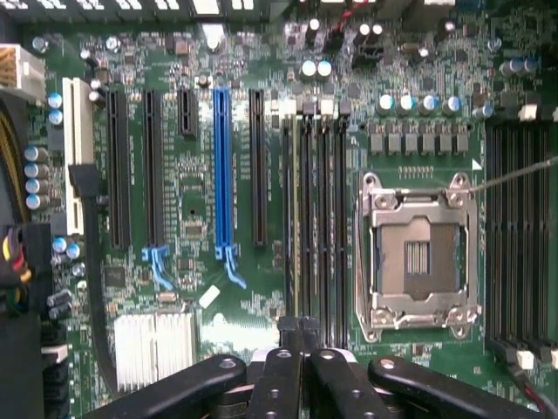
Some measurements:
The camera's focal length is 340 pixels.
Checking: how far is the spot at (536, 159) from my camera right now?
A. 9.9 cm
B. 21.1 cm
B. 21.1 cm
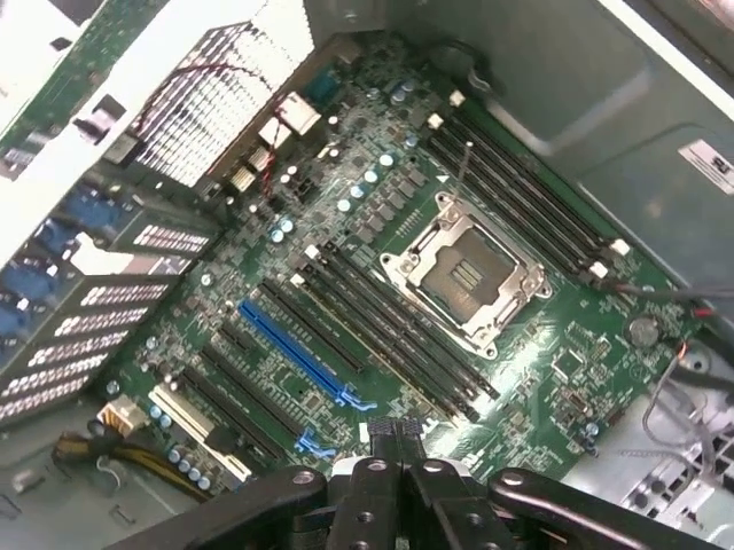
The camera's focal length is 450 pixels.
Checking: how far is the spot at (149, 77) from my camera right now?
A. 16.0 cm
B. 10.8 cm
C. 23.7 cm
A. 16.0 cm
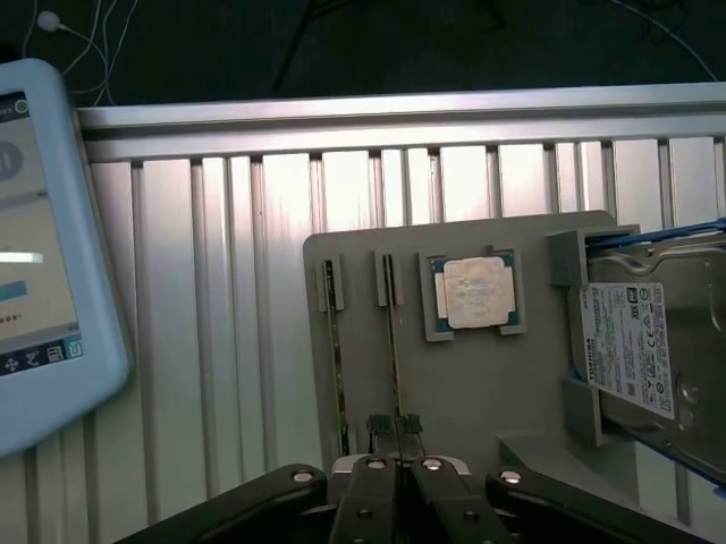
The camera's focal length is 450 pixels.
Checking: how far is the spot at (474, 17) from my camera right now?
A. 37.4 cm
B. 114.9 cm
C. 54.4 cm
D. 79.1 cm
B. 114.9 cm
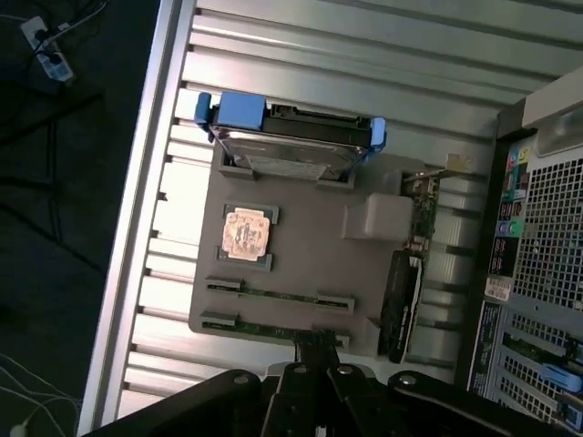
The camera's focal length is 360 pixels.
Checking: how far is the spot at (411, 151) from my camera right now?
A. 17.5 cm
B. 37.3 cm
B. 37.3 cm
